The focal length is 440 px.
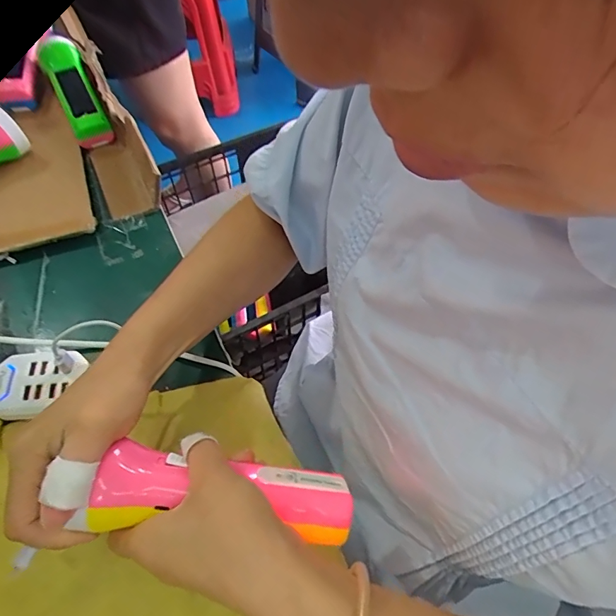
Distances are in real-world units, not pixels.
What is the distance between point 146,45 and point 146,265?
54.9 cm

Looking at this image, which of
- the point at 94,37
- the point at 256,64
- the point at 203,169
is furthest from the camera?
the point at 256,64

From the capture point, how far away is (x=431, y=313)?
0.226m

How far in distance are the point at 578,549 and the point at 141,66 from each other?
34.68 inches

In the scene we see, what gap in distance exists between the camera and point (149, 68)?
0.796m

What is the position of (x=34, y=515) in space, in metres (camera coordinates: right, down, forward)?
(-0.148, 0.112, 0.240)

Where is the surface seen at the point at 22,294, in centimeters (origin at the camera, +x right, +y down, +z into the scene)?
(-27.5, -1.3, 42.7)

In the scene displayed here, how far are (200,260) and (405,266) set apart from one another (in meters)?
0.175

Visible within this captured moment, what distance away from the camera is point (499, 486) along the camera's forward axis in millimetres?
215

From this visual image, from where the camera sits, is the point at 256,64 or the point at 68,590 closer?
the point at 68,590

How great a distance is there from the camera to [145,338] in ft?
0.958

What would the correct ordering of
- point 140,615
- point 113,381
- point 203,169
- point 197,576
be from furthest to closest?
point 203,169 > point 140,615 > point 113,381 > point 197,576

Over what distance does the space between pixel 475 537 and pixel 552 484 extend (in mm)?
67

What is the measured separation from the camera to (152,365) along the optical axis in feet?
0.972

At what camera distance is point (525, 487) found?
20.3 centimetres

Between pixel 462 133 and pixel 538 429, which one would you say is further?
pixel 538 429

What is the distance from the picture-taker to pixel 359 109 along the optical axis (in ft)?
0.906

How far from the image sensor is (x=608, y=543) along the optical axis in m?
0.175

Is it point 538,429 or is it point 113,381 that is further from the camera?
point 113,381

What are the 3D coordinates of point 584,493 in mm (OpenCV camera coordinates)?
(112, 75, 180)

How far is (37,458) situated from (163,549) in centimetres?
8.7

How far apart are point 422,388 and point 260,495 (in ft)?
0.342

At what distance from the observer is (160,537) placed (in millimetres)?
227
